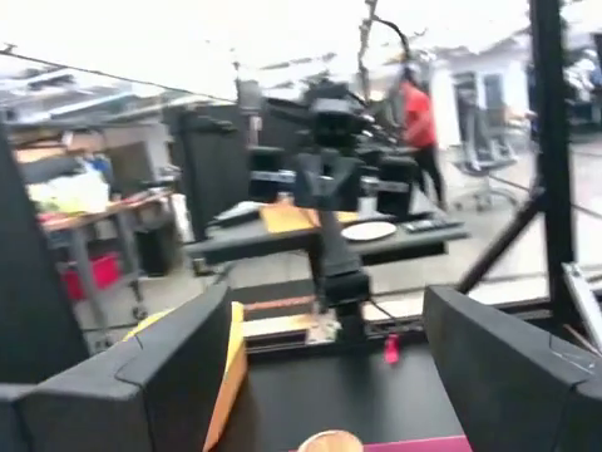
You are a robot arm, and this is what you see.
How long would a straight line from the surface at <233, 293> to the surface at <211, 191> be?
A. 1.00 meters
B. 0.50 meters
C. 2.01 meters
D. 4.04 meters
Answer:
C.
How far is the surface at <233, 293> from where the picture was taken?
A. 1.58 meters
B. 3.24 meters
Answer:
B.
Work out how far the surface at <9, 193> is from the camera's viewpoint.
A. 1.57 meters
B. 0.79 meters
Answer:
A.
